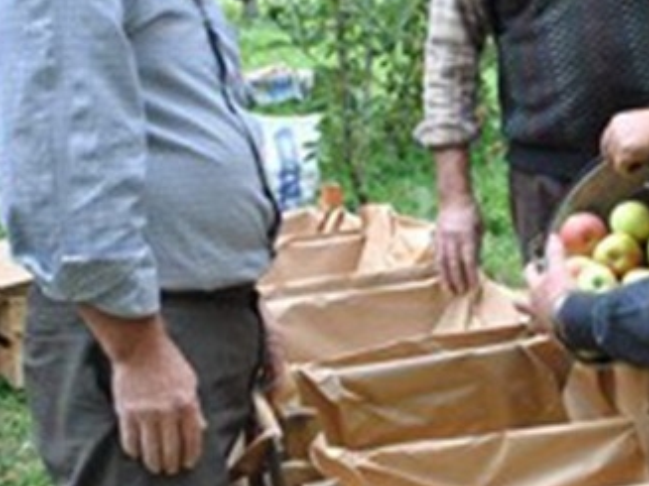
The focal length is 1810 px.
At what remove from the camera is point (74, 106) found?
2.14 meters

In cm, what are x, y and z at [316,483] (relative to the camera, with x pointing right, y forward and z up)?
(-1, 262, -34)

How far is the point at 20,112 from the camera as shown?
2.16 meters

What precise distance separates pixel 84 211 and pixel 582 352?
85 centimetres

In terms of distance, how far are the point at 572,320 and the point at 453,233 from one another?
104 cm

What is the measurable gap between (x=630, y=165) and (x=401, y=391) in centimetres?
54

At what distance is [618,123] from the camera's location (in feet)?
9.73

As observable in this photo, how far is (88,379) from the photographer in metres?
2.43

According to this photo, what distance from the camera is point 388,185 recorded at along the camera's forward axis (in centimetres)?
896

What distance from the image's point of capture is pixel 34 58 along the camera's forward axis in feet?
7.03

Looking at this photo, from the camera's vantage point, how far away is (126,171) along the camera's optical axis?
2.18 m

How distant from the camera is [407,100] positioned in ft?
27.5

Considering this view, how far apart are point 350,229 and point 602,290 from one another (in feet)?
5.59

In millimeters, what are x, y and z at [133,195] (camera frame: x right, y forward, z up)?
(-224, 2191, 57)

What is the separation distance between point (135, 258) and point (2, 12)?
1.07 ft

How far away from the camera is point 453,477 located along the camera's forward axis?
2.68 metres

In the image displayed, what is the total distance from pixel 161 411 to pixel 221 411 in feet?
0.94

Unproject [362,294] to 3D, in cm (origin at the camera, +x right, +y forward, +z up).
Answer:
(8, 368, -10)
